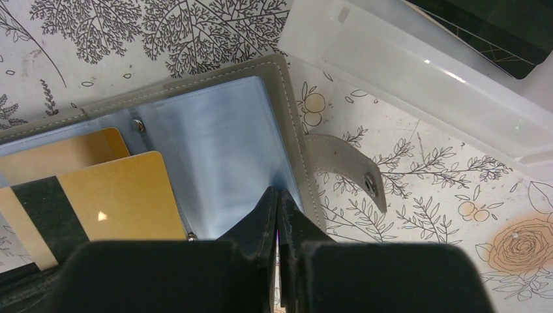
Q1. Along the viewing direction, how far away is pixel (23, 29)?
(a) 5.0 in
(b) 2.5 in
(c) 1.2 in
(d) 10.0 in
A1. (a)

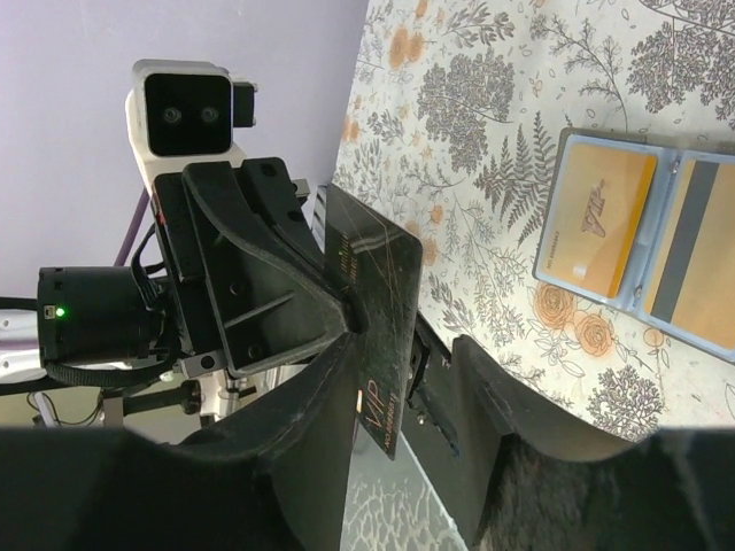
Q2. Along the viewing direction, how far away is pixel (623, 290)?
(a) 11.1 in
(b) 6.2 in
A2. (a)

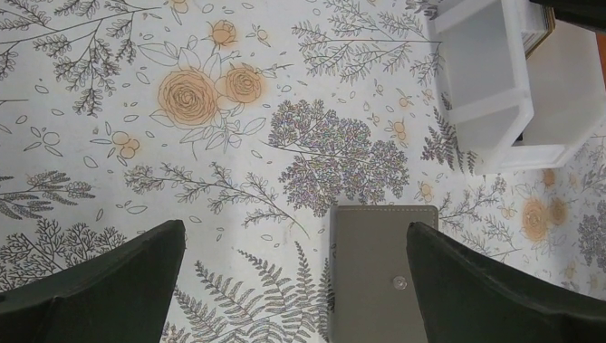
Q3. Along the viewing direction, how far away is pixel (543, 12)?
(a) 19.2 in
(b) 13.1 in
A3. (b)

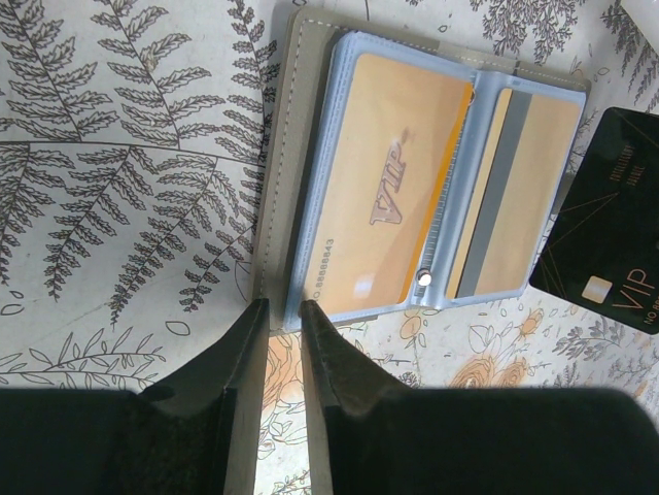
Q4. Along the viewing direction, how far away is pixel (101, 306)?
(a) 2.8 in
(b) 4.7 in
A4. (b)

